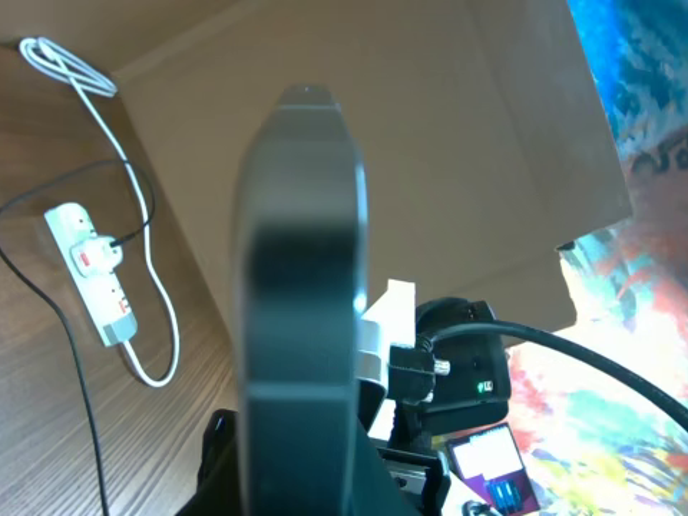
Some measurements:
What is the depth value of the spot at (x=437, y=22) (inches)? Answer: The spot at (x=437, y=22) sits about 30.8 in away.
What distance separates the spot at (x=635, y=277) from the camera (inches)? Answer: Somewhere near 85.1 in.
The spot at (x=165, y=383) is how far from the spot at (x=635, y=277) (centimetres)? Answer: Roughly 214.6 cm.
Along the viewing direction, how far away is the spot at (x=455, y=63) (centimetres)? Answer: Estimated at 79.1 cm.
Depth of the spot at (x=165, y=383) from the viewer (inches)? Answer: I'd say 27.7 in.
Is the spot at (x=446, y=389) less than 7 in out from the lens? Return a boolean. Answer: false
